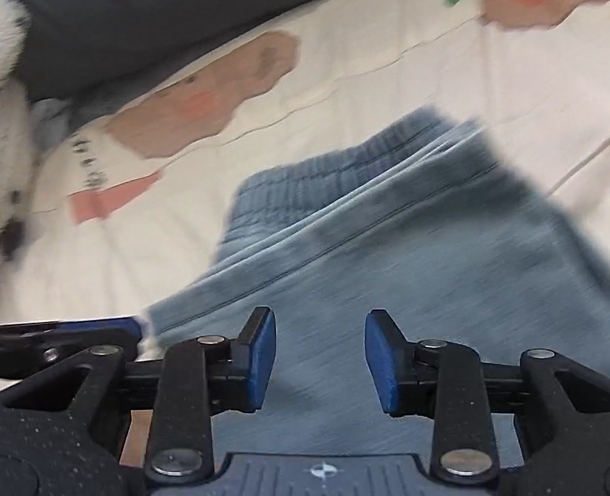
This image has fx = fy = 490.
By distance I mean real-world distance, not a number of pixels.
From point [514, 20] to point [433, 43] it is 2.6 inches.
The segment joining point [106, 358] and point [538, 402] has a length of 3.0 inches.
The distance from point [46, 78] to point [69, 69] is 1.3 inches.
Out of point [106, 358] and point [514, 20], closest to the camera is point [106, 358].
